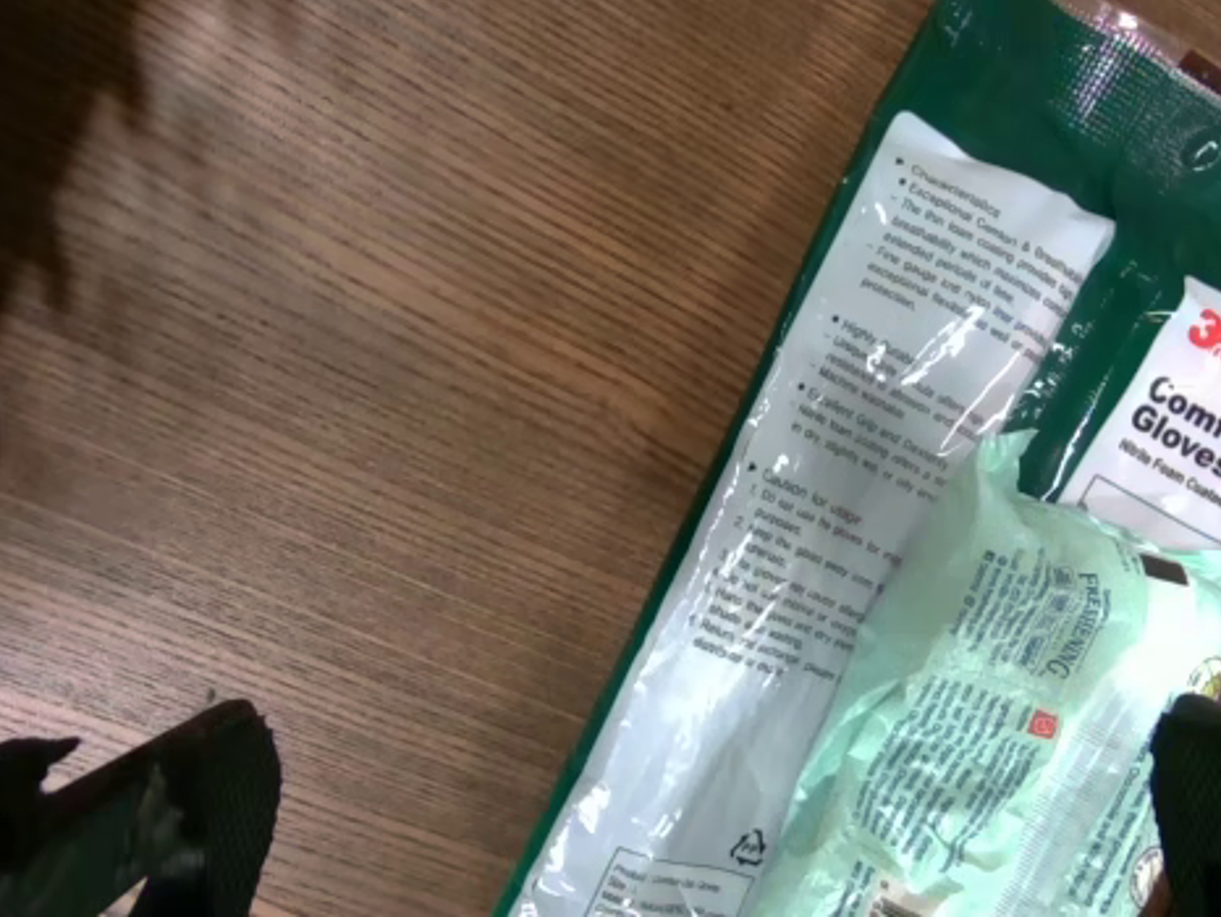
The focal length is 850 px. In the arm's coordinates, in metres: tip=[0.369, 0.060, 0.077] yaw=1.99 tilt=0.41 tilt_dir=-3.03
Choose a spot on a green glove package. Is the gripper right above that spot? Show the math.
Green glove package: pixel (1117, 273)
Going straight down, the gripper lands at: (665, 578)
Gap right in the image ≈ 0.095 m
Gap up in the image ≈ 0.066 m
Image right, in the arm's axes = (cos(yaw), sin(yaw)) = (cos(1.99), sin(1.99)) = (-0.407, 0.913)
Image up, in the arm's axes = (-sin(yaw), cos(yaw)) = (-0.913, -0.407)
Move = gap right * image right + gap up * image up = 0.095 * (-0.407, 0.913) + 0.066 * (-0.913, -0.407) = (-0.099, 0.060) m
New position = tip + move = (0.369, 0.060) + (-0.099, 0.060) = (0.270, 0.120) m
Distance to move = sqrt((-0.099)^2 + 0.060^2) = 0.116 m
Lined up (within 0.02 m)? 0.116 >= 0.02, so no
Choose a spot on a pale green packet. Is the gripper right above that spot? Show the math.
Pale green packet: pixel (1046, 627)
Going straight down, the gripper lands at: (665, 578)
Gap right in the image ≈ 0.065 m
Gap up in the image ≈ -0.002 m
Image right, in the arm's axes = (cos(yaw), sin(yaw)) = (cos(1.99), sin(1.99)) = (-0.407, 0.913)
Image up, in the arm's axes = (-sin(yaw), cos(yaw)) = (-0.913, -0.407)
Move = gap right * image right + gap up * image up = 0.065 * (-0.407, 0.913) + (-0.002) * (-0.913, -0.407) = (-0.025, 0.060) m
New position = tip + move = (0.369, 0.060) + (-0.025, 0.060) = (0.344, 0.120) m
Distance to move = sqrt((-0.025)^2 + 0.060^2) = 0.065 m
Lined up (within 0.02 m)? 0.065 >= 0.02, so no
